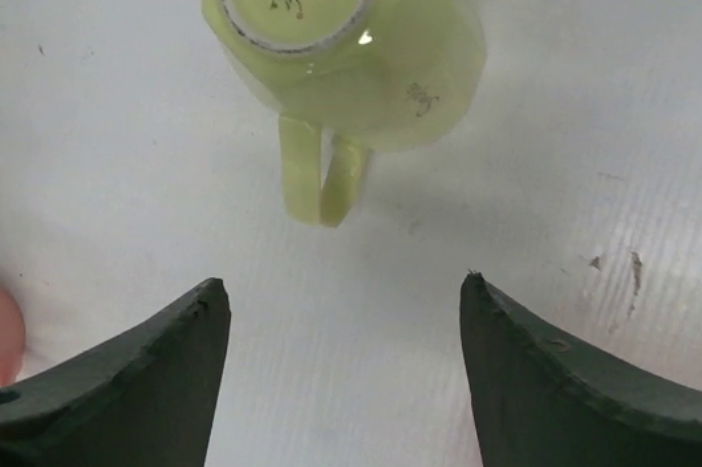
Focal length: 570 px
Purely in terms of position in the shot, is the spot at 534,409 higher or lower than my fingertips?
Lower
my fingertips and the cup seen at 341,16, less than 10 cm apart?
Yes
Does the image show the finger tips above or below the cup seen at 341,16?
Below
